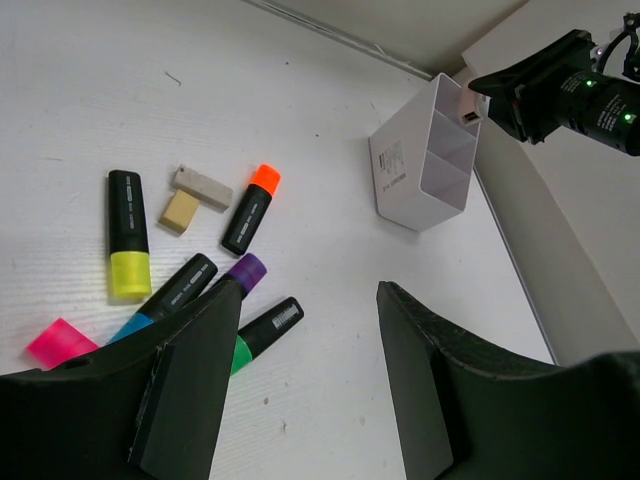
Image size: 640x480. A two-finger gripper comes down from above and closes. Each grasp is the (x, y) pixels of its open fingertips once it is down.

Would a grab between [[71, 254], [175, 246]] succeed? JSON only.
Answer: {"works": true}

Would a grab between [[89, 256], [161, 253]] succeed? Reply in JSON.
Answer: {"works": true}

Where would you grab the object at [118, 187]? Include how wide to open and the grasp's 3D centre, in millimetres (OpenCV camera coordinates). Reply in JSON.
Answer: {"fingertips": [[91, 231], [158, 236]], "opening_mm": 49, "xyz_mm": [-153, -9, 303]}

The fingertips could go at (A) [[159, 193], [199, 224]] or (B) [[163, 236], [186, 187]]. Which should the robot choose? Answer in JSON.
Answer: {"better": "A", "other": "blocked"}

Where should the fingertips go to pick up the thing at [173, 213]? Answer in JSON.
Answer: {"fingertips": [[154, 199], [201, 225]]}

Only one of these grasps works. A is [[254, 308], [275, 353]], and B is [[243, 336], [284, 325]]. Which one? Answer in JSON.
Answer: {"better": "A", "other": "too_narrow"}

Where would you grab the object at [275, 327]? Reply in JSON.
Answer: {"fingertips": [[249, 307], [279, 353]]}

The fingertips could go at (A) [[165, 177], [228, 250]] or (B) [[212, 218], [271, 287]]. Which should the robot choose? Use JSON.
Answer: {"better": "B", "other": "finger_hits_object"}

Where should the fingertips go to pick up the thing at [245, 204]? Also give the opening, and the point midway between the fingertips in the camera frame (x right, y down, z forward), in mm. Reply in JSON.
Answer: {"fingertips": [[207, 217], [271, 245]], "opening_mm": 68, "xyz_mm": [-78, -13, 371]}

